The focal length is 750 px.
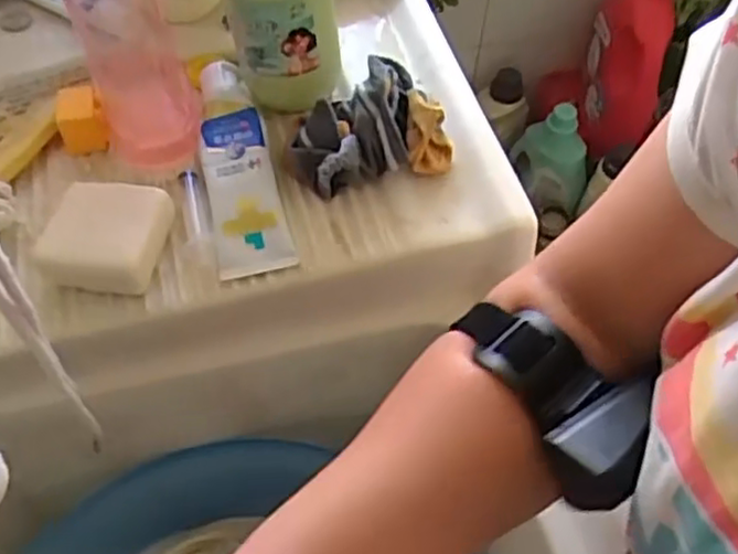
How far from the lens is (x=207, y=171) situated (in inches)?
19.40

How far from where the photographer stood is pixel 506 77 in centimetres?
169.9

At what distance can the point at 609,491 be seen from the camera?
0.932 ft

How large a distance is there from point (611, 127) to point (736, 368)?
4.715 feet

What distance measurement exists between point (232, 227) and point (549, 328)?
0.22 metres

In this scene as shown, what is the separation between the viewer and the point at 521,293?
34.9cm

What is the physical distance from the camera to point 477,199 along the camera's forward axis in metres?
0.49

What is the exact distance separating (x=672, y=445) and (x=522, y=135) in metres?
1.53

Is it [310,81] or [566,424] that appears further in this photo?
[310,81]

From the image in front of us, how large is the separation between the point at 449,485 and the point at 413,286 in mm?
183

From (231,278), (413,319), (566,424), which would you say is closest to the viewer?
(566,424)

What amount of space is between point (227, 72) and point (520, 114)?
50.35 inches

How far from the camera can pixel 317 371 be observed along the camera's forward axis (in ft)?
1.68

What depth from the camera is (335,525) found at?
0.31 metres

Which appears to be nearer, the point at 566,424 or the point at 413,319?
the point at 566,424

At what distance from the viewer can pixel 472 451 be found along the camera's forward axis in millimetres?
322

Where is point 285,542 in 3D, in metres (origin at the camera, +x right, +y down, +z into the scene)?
(-0.034, 0.108, 0.307)

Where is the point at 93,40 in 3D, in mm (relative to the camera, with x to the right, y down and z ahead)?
(-203, -174, 553)

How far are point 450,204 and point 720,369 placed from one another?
10.19 inches

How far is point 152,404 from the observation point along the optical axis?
0.49 m

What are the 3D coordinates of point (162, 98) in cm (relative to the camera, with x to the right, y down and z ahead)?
(-14.2, -12.2, 51.8)

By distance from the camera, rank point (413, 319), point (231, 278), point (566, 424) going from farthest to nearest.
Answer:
point (413, 319)
point (231, 278)
point (566, 424)

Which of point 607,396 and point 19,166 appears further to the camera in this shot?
point 19,166
